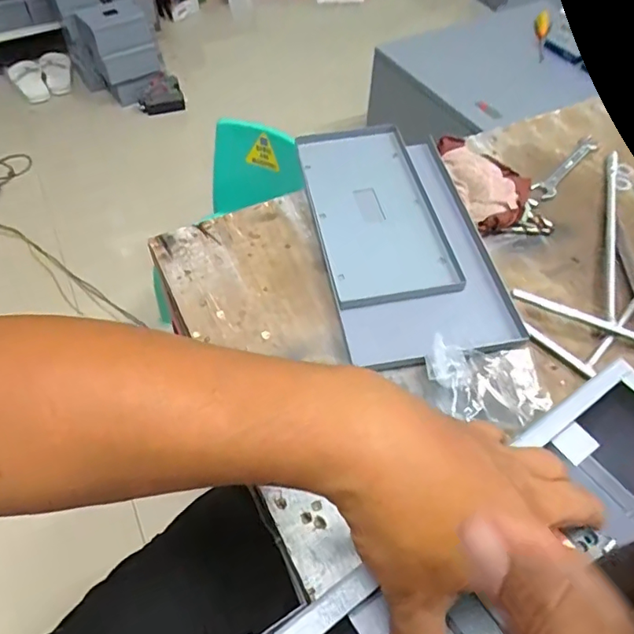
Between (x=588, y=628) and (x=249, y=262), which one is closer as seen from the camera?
(x=588, y=628)

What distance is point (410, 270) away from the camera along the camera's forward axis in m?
0.513

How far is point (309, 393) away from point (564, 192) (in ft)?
1.678

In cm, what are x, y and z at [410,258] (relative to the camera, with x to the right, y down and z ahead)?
(9.2, -5.8, 52.3)

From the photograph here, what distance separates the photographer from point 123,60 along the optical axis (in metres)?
1.827

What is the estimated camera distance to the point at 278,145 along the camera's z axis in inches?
43.48

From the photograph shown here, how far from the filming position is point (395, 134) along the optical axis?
0.618m

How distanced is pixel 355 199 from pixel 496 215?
14.8 centimetres

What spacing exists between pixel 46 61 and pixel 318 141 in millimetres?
1647

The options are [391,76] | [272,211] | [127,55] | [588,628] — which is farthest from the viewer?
[127,55]

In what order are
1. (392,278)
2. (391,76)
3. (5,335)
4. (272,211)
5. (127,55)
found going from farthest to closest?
(127,55)
(391,76)
(272,211)
(392,278)
(5,335)

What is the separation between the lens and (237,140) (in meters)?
1.101

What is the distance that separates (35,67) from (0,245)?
30.47 inches

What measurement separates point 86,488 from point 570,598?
0.209 meters

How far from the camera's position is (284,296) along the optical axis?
0.491 metres

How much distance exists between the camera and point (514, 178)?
0.592m

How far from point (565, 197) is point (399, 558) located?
0.516 m

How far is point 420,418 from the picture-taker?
230mm

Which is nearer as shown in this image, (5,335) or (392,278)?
(5,335)

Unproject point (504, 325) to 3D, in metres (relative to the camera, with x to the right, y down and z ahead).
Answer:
(0.177, 0.008, 0.498)

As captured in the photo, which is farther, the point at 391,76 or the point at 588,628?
the point at 391,76

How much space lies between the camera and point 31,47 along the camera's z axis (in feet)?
7.099

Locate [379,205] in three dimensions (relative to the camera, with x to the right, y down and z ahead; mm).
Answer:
(67, -120, 568)
